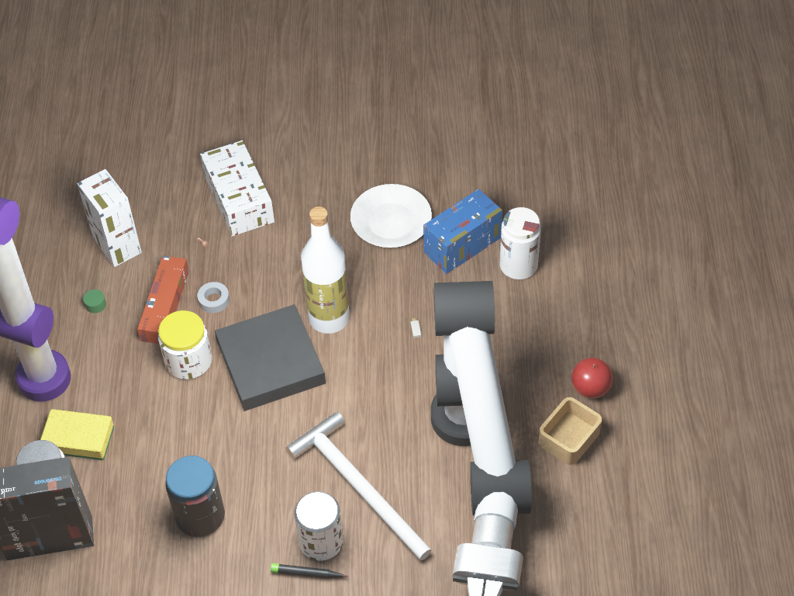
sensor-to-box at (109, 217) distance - 9.4 ft.
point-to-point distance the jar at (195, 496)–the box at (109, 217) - 2.0 ft.
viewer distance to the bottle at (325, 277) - 8.9 ft.
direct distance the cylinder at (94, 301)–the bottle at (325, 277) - 1.5 ft.
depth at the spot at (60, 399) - 9.1 ft.
